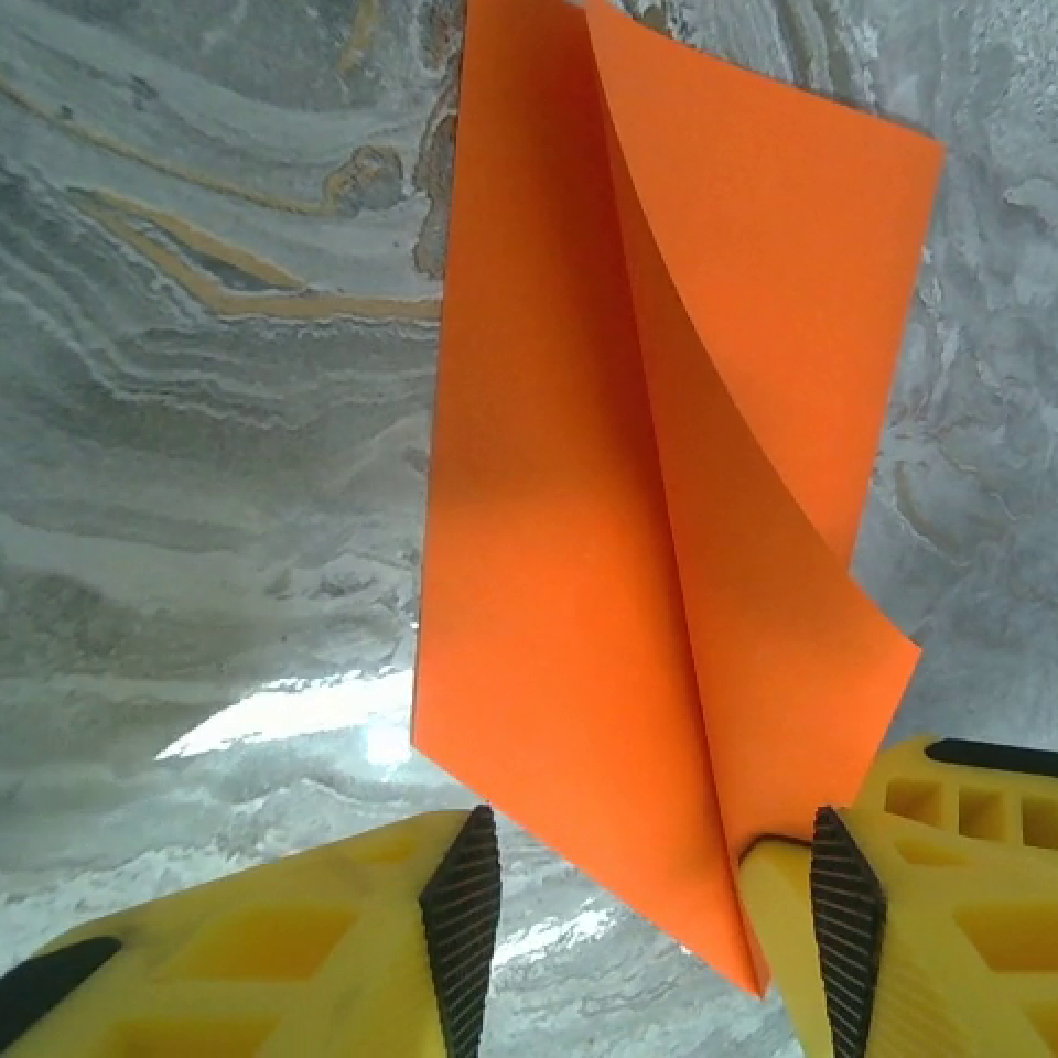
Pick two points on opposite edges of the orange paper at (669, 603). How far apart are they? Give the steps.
Physical span ≈ 14.8 cm
Edge pixels: (647, 916), (710, 59)
Span in the image = √((710 - 647)² + (916 - 59)²) = 859 px
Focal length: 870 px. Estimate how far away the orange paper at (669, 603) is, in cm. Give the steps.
Depth = focal length · physical span / span in the image = 870 · 14.8 / 859 = 15.0 cm
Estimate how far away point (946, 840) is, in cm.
7.9
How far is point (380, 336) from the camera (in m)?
0.101
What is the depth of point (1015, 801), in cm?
15.8
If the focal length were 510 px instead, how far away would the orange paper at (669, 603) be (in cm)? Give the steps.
Depth = focal length · physical span / span in the image = 510 · 14.8 / 859 = 8.8 cm
